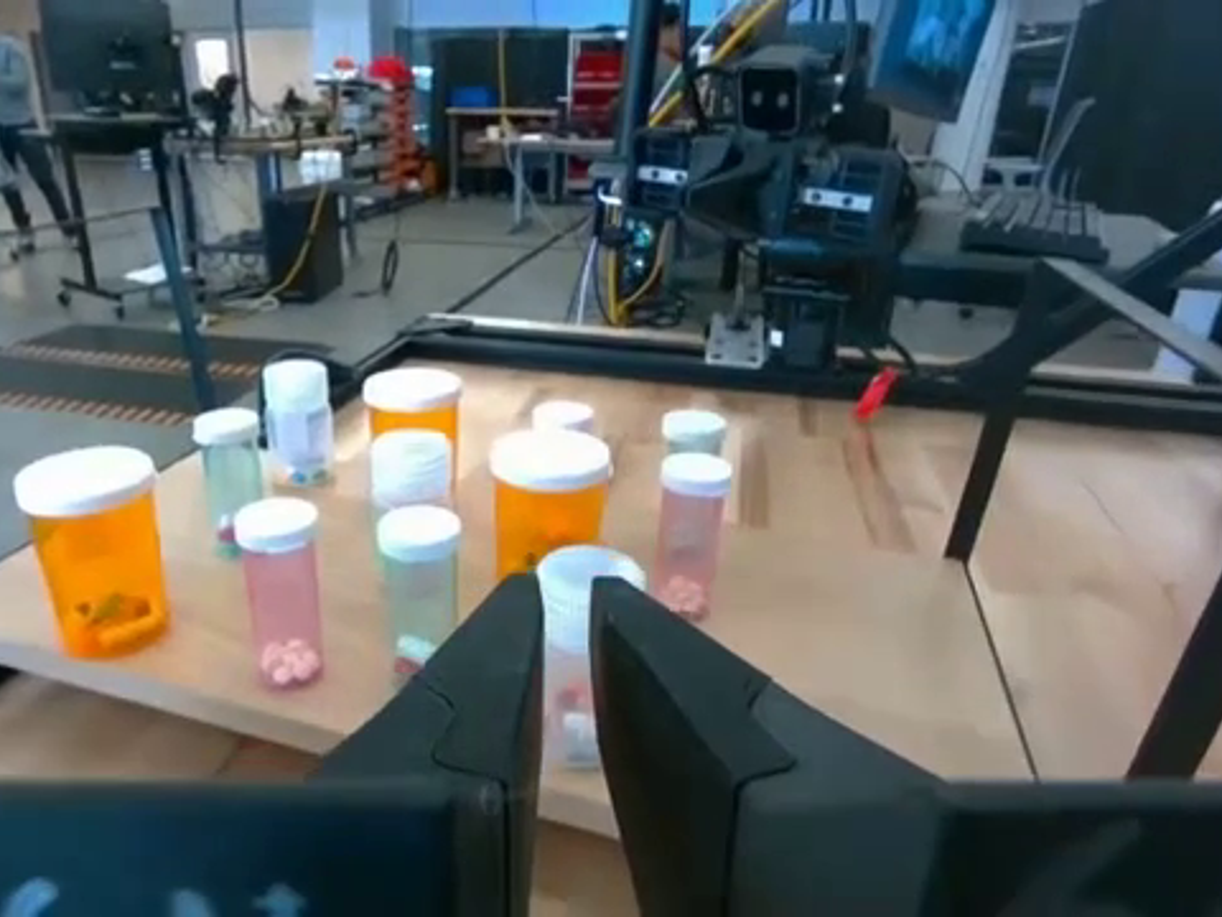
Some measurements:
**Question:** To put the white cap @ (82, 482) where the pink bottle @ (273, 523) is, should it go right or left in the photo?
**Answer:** right

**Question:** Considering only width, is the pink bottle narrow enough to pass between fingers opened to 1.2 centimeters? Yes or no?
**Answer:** No

